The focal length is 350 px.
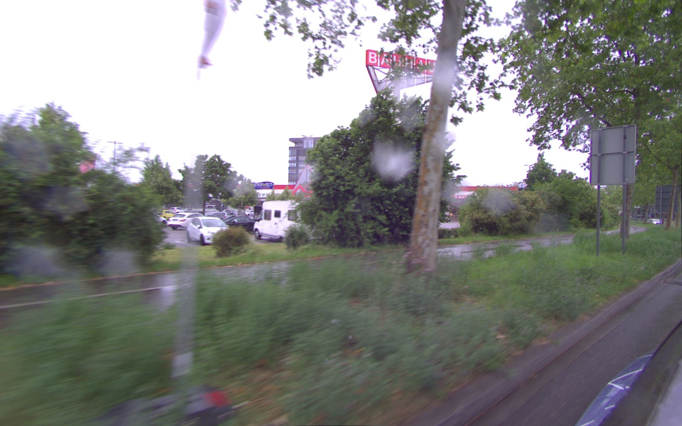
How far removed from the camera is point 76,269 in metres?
7.64

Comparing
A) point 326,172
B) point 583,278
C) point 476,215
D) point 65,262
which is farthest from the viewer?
point 476,215

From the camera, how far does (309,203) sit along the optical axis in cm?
1422

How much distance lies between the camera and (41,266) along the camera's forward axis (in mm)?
7719

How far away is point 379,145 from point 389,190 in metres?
1.93

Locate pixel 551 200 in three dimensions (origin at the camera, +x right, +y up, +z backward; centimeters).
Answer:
(1780, 72, -2916)

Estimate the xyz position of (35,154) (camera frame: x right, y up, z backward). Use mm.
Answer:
(-6805, 1183, -7977)

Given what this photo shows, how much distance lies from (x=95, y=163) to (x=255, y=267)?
479cm

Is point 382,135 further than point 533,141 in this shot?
No

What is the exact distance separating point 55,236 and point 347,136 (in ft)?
39.7

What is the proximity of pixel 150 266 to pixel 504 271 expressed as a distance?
28.2 feet

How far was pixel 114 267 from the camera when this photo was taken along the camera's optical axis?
854cm

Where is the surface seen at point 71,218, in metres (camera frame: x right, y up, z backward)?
(-5.93, -0.20, -7.88)

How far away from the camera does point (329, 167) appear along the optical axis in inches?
590

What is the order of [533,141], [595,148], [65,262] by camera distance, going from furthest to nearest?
[533,141] > [595,148] > [65,262]

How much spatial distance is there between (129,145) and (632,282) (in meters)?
11.8

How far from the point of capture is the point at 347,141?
1741 cm

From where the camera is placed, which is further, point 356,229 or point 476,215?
point 476,215

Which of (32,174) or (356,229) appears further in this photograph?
(356,229)

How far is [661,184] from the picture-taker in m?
41.4

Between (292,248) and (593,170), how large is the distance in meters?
10.2

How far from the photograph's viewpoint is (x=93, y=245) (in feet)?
26.8

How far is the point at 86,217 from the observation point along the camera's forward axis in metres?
8.29
